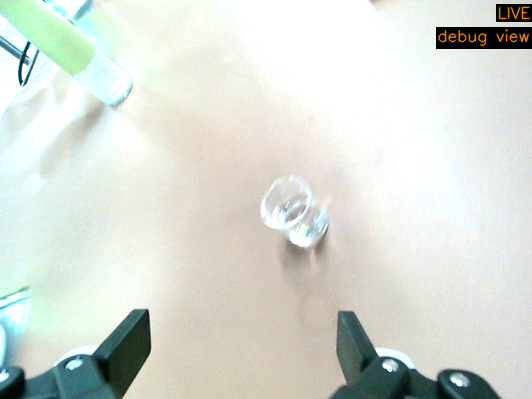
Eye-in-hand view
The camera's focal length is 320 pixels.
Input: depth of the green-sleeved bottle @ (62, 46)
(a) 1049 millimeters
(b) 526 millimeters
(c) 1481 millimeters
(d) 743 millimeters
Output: b
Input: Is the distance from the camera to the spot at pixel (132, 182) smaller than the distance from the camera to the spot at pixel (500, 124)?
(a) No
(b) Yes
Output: a
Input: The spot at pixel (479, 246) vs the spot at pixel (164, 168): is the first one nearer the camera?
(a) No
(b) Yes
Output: b
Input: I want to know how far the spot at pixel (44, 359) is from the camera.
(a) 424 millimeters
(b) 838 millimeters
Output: a
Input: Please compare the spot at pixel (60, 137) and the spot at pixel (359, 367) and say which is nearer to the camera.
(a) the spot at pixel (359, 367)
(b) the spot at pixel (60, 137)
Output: a
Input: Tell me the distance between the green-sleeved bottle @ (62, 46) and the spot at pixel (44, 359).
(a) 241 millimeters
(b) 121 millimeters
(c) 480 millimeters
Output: c
